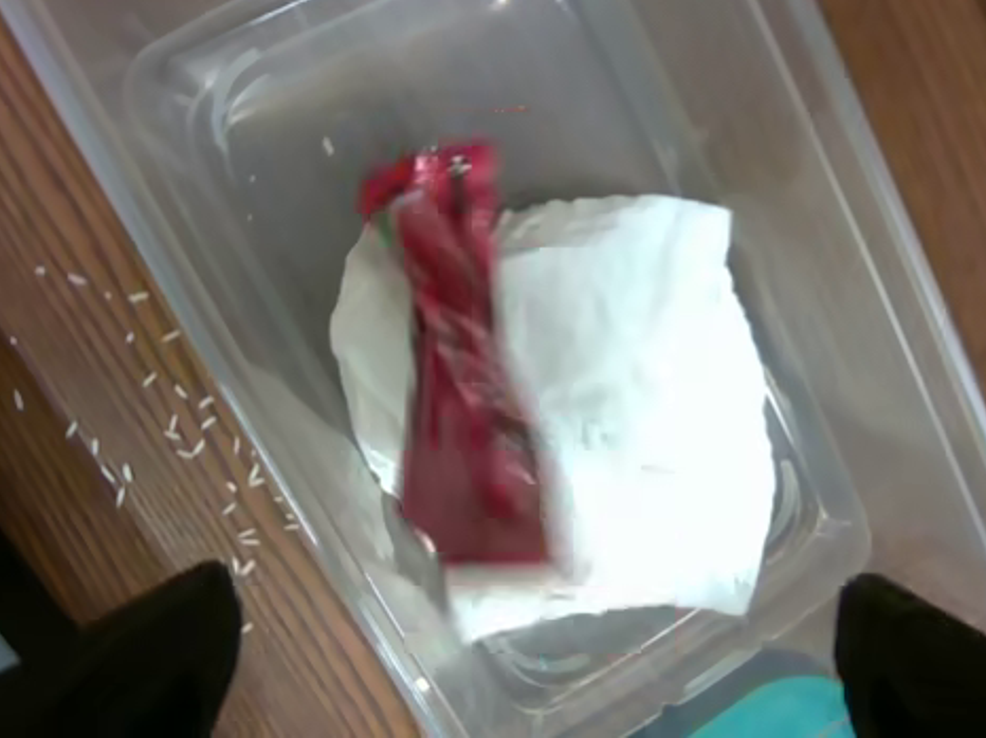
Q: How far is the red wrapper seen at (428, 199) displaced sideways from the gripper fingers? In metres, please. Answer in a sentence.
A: Taken left-right from the claw, the red wrapper is located 0.036 meters to the left.
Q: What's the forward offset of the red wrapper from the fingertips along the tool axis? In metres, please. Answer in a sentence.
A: To be level with the red wrapper, the gripper must still advance 0.146 meters.
